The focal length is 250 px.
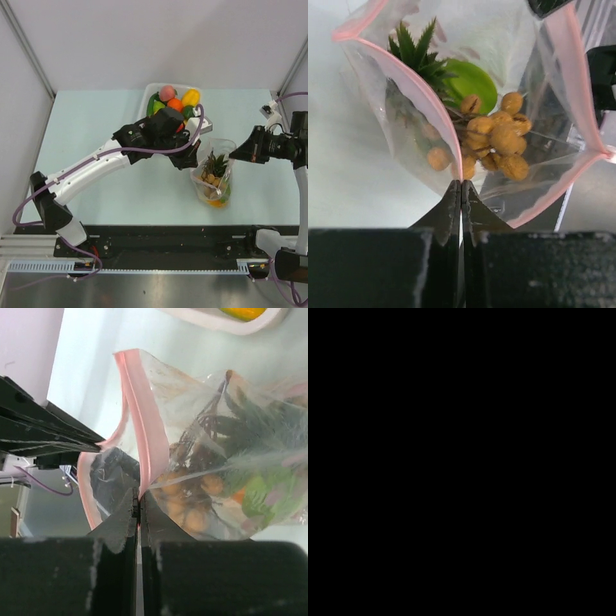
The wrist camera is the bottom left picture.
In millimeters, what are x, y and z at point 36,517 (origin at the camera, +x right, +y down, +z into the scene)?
(-443, 210, 923)

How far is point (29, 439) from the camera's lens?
0.638 feet

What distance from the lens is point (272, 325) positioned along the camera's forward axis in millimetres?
368

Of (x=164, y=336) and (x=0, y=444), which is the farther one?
(x=164, y=336)

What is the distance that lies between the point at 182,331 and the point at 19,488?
0.899m

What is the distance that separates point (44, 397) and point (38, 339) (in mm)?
194

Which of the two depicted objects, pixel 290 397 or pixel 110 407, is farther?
pixel 110 407

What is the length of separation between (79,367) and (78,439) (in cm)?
57.7

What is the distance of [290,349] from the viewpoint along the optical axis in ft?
1.211

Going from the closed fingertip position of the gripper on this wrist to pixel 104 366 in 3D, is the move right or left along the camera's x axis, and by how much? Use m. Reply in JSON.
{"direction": "left", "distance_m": 0.121}

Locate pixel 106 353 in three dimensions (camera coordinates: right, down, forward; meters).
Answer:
(-0.123, -0.277, 0.637)

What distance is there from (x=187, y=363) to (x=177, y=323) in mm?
87

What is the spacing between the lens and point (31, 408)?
0.630ft

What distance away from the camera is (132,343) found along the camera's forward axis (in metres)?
0.575

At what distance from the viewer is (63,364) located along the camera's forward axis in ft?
2.541

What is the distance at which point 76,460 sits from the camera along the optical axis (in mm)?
715

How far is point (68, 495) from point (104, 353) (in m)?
0.427

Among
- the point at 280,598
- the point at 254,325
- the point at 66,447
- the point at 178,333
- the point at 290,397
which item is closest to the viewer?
the point at 280,598

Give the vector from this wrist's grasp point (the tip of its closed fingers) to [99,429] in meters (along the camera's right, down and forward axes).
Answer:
(-0.137, -0.104, 0.515)

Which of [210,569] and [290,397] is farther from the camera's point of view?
[290,397]

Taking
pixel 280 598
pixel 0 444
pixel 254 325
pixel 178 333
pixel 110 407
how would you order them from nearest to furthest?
pixel 280 598, pixel 0 444, pixel 254 325, pixel 178 333, pixel 110 407

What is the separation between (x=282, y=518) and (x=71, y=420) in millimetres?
622

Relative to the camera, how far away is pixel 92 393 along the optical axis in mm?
680

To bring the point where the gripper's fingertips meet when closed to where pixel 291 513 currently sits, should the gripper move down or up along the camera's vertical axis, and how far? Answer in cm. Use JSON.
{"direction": "down", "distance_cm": 5.2}

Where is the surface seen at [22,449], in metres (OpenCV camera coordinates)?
(-0.119, -0.011, 0.222)

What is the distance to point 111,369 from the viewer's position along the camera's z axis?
62.6 centimetres

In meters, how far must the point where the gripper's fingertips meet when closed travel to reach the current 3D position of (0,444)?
0.135
